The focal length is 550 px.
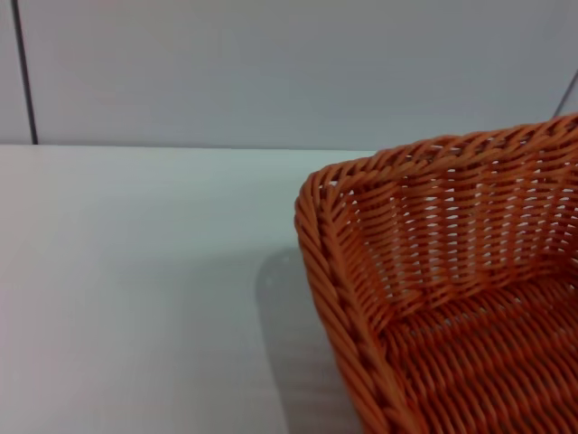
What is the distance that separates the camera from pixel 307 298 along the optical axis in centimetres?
37.1

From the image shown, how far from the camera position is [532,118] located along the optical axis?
529mm

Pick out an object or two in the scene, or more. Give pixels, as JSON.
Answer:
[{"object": "orange basket", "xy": [452, 299]}]

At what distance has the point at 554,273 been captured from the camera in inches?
15.81

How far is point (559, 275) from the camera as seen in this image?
401 millimetres
